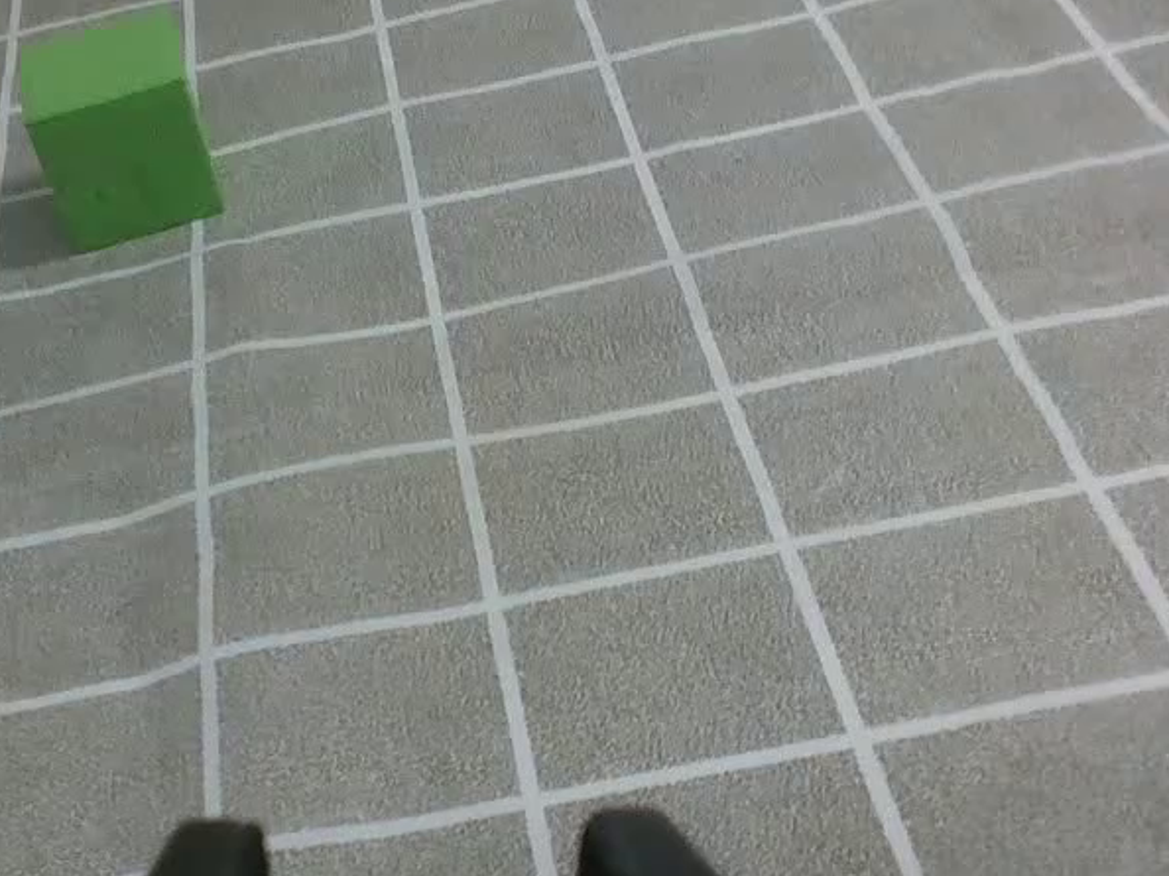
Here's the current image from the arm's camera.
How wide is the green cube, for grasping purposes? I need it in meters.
0.04 metres

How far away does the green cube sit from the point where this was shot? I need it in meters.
0.39 metres

